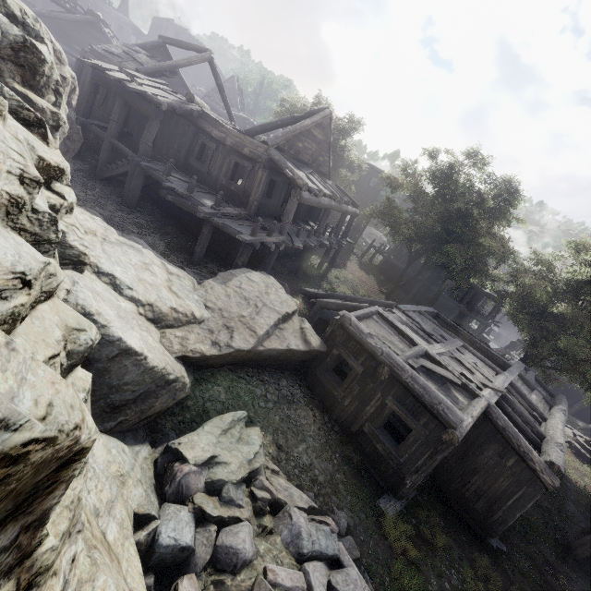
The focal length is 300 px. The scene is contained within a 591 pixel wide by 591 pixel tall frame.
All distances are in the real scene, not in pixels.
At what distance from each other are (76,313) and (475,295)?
32892 millimetres

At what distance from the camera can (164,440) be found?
6117mm

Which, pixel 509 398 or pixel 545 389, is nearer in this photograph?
pixel 509 398

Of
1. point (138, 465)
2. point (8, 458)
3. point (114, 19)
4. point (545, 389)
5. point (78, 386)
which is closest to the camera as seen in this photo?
point (8, 458)

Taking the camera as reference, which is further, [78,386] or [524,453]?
[524,453]

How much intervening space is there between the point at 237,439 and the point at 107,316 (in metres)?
3.85

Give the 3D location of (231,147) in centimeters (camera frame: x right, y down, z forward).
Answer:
(-305, -705, 1405)

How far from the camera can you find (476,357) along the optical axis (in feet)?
42.0

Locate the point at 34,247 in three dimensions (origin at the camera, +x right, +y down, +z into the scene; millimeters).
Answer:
(-3052, -567, 3457)

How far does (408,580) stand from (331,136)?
19.0 metres

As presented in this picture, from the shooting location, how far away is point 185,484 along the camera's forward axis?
16.3 ft

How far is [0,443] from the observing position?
1.12 metres

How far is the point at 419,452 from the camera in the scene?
7.95m

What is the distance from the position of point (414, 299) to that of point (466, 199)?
14512 mm

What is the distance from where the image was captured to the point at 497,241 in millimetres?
20312

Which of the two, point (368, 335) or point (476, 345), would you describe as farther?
point (476, 345)

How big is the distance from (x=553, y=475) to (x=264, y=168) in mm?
14594

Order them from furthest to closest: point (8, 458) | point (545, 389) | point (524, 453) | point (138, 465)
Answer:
point (545, 389), point (524, 453), point (138, 465), point (8, 458)

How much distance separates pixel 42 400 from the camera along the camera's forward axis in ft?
4.66

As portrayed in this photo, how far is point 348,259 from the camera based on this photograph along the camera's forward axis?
31719mm

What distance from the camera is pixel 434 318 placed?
1653cm

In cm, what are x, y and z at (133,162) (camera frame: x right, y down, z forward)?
(-747, -611, 1362)

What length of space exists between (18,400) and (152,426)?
584cm
